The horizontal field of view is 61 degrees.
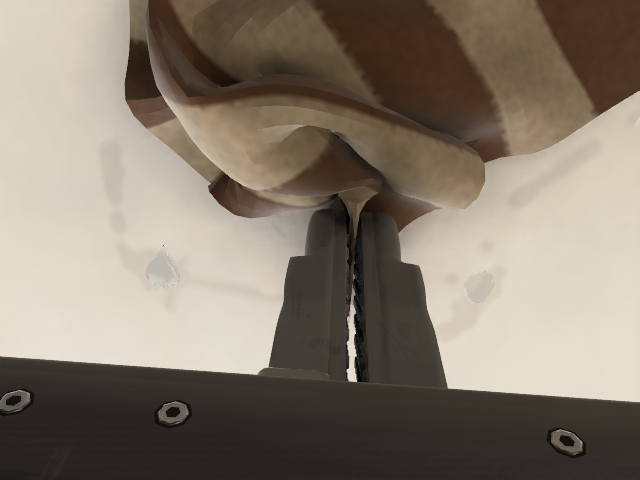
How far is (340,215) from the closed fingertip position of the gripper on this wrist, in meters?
0.012

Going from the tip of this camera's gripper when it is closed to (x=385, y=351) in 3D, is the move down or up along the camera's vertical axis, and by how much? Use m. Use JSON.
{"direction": "down", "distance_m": 0.021}

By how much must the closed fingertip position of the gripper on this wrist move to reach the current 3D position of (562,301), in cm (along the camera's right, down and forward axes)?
(6.9, 2.0, 1.2)

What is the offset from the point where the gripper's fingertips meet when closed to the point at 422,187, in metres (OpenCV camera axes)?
(0.016, -0.013, -0.028)

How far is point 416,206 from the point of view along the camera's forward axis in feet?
0.520

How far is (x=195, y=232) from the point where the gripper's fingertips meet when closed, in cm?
4.9

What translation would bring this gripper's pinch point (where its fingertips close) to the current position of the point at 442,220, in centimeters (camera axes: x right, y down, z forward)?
(2.8, -0.6, 0.0)

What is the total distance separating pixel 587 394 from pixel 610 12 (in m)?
0.129

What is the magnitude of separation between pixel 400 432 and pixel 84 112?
12.9cm

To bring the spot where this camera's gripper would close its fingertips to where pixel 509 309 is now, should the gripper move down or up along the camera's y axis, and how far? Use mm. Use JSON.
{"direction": "down", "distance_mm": 23}

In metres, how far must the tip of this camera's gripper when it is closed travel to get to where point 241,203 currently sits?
0.037

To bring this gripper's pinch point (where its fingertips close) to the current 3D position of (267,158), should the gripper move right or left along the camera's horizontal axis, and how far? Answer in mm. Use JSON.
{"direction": "left", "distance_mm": 21}

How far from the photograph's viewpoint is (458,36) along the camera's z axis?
127 millimetres

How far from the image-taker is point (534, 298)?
0.577ft

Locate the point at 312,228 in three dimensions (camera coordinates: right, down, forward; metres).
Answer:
(-0.002, -0.003, 0.147)

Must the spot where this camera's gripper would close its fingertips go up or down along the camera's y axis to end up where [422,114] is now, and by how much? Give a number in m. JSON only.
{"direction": "up", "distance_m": 0.031}

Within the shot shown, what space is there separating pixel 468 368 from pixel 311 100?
119mm

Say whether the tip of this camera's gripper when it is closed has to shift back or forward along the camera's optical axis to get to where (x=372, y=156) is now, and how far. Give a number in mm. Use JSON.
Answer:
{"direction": "back", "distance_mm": 36}

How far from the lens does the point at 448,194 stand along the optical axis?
0.455ft

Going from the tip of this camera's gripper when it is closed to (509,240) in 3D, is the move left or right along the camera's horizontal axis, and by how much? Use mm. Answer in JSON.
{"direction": "right", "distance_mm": 49}
